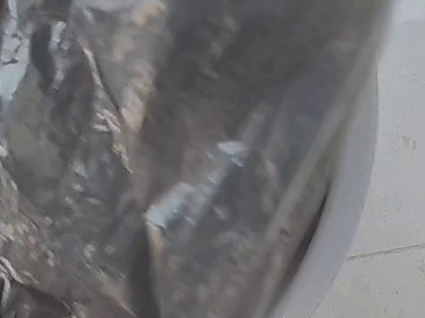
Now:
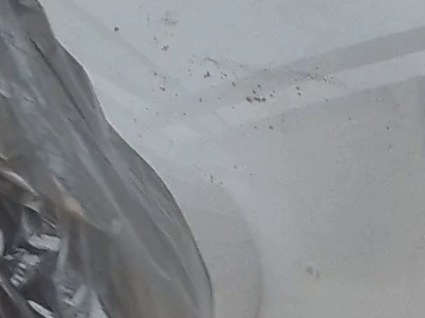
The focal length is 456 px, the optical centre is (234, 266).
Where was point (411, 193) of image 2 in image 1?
out of view
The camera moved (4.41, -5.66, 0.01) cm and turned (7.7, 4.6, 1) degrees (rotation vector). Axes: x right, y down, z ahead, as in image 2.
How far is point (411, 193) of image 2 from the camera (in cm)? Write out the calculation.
Match in image 1: out of view, so can't triangulate
Depth ≈ 32.8 cm
